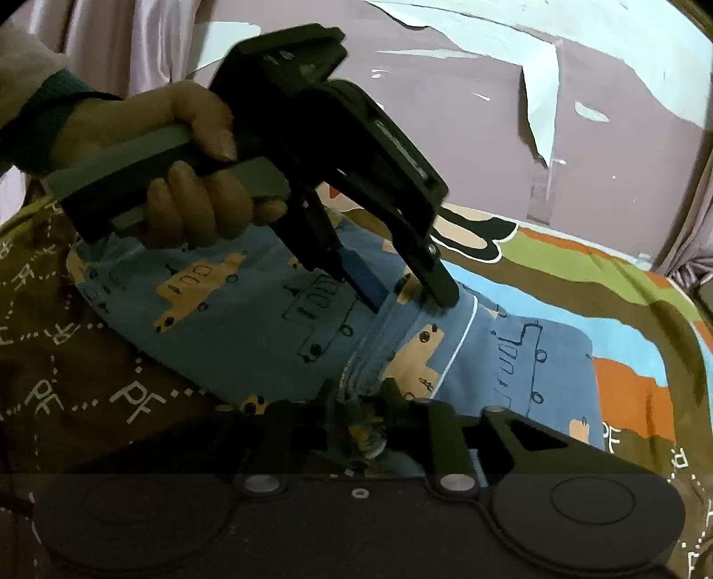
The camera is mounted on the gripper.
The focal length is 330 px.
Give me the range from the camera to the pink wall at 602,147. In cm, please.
Somewhere near 38.0 cm.
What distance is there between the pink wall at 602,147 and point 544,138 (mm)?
114 mm or so.
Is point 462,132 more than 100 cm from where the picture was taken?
no
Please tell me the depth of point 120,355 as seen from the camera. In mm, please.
It's about 182 mm away.
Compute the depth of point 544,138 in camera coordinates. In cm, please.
39.5 cm or so.
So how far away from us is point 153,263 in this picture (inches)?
Estimated at 9.6 in.
